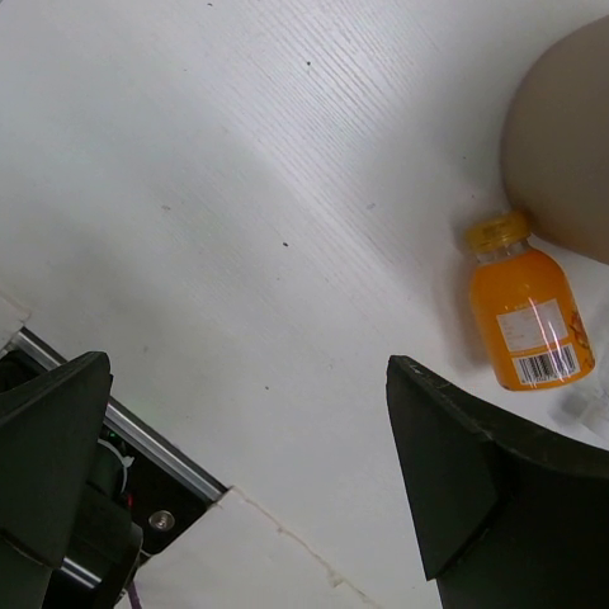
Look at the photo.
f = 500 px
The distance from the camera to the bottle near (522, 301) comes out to 321 mm.
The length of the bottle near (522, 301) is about 115 mm.
